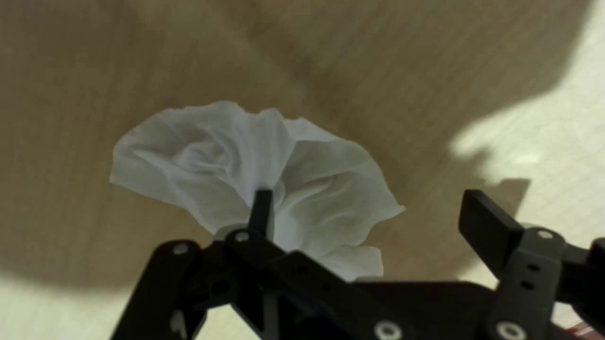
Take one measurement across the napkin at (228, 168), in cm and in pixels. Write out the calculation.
Real size ≈ 13.8 cm
Edge pixels: (125, 134), (385, 220)
Apparent size = √((385 − 125)² + (220 − 134)²) = 274 px
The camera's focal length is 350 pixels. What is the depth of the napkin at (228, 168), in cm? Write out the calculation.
Depth = focal length × real size / apparent size = 350 × 13.8 / 274 = 17.6 cm
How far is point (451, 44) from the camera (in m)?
0.136
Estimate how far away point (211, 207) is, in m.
0.182
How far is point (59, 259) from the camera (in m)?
0.227
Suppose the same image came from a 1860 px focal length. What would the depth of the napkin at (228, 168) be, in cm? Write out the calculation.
Depth = focal length × real size / apparent size = 1860 × 13.8 / 274 = 93.7 cm
